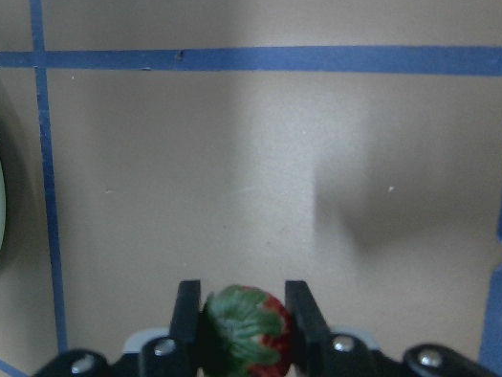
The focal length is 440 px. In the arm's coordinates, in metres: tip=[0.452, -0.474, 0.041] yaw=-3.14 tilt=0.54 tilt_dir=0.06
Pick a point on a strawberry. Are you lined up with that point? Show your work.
Strawberry: pixel (244, 323)
Spot straight below the gripper: (242, 308)
Gap right in the image ~ 0.011 m
Gap up in the image ~ 0.007 m, after correcting for the viewing angle (in raw pixels, the point is below the landing spot)
Image right, in the arm's axes = (cos(yaw), sin(yaw)) = (cos(-3.14), sin(-3.14)) = (-1.000, -0.002)
Image up, in the arm's axes = (-sin(yaw), cos(yaw)) = (0.002, -1.000)
Move = gap right * image right + gap up * image up = 0.011 * (-1.000, -0.002) + 0.007 * (0.002, -1.000) = (-0.011, -0.007) m
Goal = tip + move = (0.452, -0.474) + (-0.011, -0.007) = (0.441, -0.481) m
Distance to move = sqrt((-0.011)**2 + (-0.007)**2) = 0.013 m
Lined up (within 0.02 m)? 0.013 < 0.02, so yes
